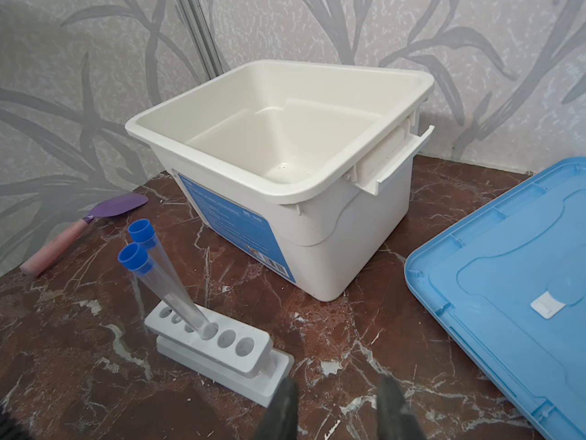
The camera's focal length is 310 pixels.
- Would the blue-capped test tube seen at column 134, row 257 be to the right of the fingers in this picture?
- no
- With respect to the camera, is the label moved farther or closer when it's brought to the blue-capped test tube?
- closer
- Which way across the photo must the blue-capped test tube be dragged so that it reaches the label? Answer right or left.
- right
